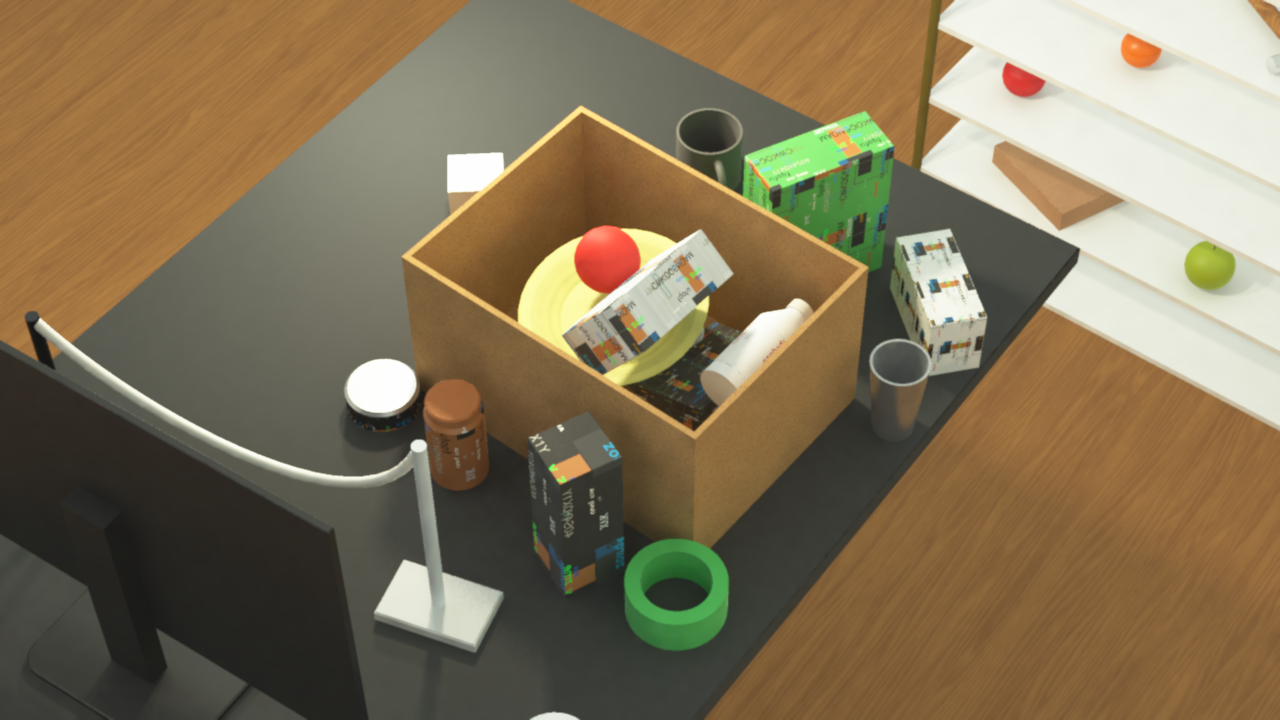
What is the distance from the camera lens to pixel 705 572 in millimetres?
2414

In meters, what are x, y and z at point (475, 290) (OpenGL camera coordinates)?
(-0.187, 0.079, -2.604)

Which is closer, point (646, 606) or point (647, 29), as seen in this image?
point (646, 606)

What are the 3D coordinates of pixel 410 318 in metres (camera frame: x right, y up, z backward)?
(-0.254, 0.046, -2.529)

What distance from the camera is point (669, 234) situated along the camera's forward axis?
2.636 m

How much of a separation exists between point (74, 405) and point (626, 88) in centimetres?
108.2

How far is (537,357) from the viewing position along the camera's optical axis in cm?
239.7

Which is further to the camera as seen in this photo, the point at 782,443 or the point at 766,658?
the point at 766,658

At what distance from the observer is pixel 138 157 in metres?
4.081

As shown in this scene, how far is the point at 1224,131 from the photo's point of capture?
341.4 cm

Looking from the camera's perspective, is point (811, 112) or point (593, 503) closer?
point (593, 503)

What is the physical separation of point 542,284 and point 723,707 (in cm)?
99.9

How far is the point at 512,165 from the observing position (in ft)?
8.344

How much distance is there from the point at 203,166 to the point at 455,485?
5.657 ft

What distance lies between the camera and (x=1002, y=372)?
3.746 m

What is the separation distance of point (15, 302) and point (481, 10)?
122.8cm

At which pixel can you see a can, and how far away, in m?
(383, 395), 2.569 m

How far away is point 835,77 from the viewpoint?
4.206 meters
